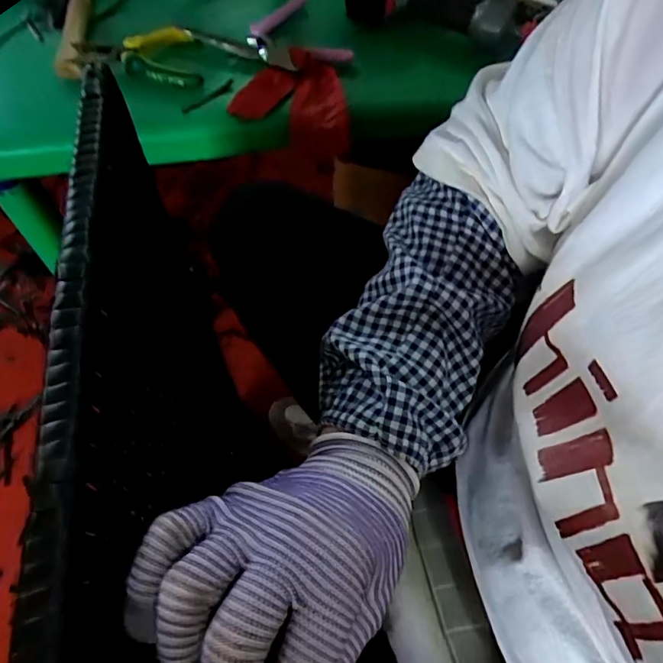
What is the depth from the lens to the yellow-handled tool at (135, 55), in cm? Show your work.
Edges: (73, 47), (199, 74)
True span across the view ≈ 14.6 cm
Span in the image = sqrt((199 - 73)^2 + (74 - 47)^2) = 129 px
Focal length ≈ 500 px
Distance from the camera = focal length * true span / span in the image = 500 * 14.6 / 129 = 56.6 cm
